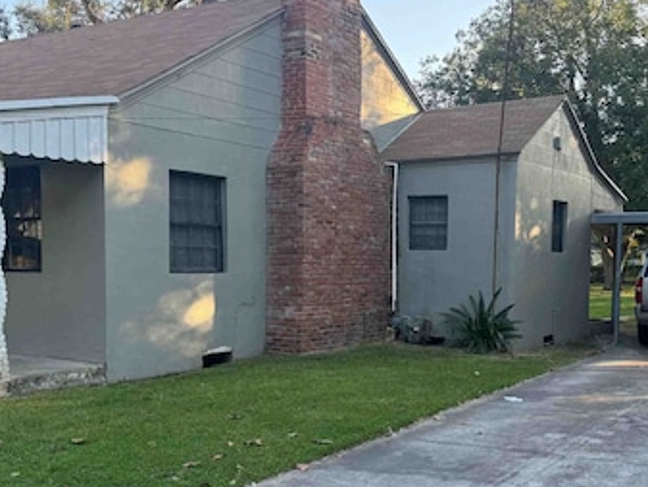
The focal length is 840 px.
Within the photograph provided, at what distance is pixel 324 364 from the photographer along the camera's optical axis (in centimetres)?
1133

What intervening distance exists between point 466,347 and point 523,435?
20.8 ft

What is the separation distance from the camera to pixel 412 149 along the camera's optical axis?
14.9 metres

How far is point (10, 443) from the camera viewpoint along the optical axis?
6885 millimetres

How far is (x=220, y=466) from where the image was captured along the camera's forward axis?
6.15 metres

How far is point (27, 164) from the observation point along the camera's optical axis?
10.9 metres

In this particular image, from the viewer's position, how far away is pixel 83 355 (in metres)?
10.3

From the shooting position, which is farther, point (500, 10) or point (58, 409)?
point (500, 10)

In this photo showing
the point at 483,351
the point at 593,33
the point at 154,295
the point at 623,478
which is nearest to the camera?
the point at 623,478

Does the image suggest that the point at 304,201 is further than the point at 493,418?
Yes

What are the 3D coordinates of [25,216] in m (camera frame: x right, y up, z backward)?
(-3.74, 0.32, -11.05)

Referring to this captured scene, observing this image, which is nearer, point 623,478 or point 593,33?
point 623,478

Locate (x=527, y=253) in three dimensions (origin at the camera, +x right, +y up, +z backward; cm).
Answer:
(345, -16, -1400)

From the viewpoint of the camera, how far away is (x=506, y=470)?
6114mm

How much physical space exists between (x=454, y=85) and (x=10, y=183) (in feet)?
72.2

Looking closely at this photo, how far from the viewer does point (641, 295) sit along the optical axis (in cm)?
1395

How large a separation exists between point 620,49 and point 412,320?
1599 centimetres

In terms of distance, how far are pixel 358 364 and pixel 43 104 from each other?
5.07 meters

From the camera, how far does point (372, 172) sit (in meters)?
13.8

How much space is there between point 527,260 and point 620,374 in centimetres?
331

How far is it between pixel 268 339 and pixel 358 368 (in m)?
1.97

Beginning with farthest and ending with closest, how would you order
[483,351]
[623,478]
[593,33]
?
[593,33], [483,351], [623,478]

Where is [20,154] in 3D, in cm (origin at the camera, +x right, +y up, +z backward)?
(-309, 88, -899)
